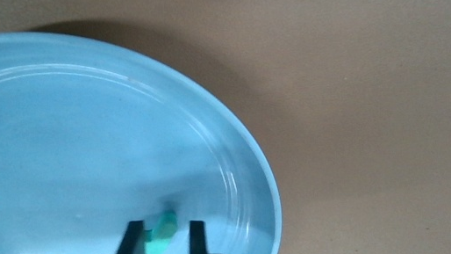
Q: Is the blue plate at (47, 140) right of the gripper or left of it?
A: left
